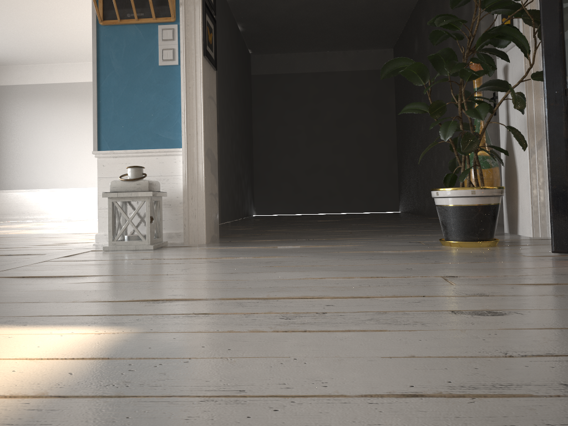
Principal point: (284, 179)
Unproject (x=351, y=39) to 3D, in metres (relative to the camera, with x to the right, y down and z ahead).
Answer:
(1.16, -2.41, 8.45)

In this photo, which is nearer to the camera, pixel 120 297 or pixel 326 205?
pixel 120 297

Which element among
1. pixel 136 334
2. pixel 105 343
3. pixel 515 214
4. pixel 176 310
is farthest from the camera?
pixel 515 214

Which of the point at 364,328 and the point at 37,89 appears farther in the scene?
the point at 37,89

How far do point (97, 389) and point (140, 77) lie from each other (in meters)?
2.69

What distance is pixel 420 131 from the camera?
695 centimetres

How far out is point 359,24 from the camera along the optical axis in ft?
25.3

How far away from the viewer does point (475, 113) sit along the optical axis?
230cm

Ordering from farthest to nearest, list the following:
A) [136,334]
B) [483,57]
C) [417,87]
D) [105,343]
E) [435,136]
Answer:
[417,87] > [435,136] > [483,57] > [136,334] > [105,343]

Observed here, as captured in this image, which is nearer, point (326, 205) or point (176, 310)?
point (176, 310)

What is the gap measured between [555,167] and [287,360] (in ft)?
5.50

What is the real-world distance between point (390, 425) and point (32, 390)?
481 millimetres

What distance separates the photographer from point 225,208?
6122mm

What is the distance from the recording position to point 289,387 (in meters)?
0.66

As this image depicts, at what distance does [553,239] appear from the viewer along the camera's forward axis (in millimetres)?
1996

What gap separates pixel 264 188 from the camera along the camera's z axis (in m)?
9.06

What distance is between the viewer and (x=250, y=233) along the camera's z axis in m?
3.86

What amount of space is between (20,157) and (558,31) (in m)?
9.63

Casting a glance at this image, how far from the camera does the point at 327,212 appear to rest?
8.98 m

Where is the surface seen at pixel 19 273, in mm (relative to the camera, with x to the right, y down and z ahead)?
(-1017, 360, 1885)

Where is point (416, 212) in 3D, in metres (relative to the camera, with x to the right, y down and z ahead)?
(1.99, 0.49, 7.38)

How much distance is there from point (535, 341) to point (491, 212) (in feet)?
5.52

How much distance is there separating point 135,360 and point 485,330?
0.62 metres
